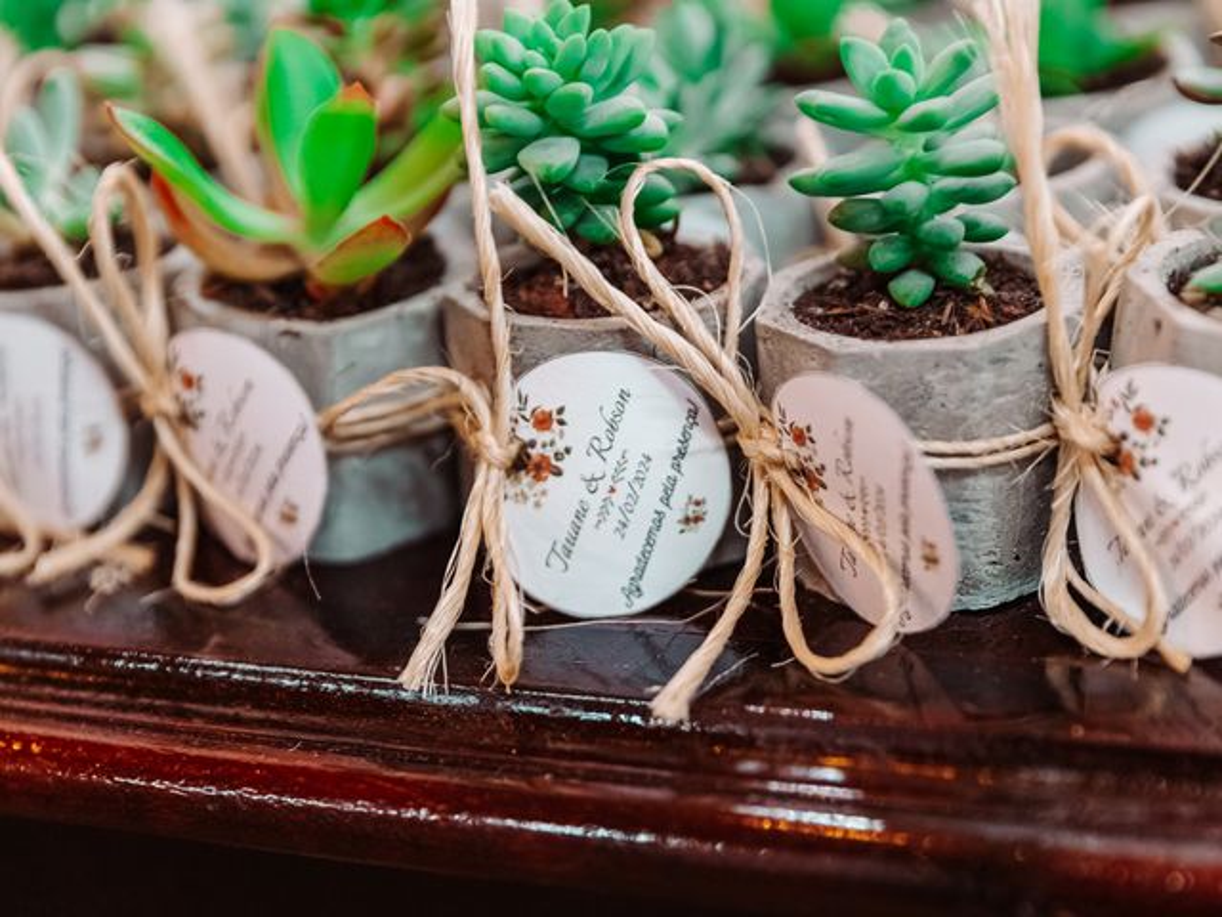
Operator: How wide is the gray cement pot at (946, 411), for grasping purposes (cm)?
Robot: 5.5
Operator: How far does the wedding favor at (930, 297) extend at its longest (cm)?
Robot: 8.9
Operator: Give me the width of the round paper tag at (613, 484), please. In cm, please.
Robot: 4.3
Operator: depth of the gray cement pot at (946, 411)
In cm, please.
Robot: 32.1
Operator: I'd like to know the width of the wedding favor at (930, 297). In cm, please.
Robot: 5.0
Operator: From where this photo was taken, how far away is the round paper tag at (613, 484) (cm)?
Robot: 34.0
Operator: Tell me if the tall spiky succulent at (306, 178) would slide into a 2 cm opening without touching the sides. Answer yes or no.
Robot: No
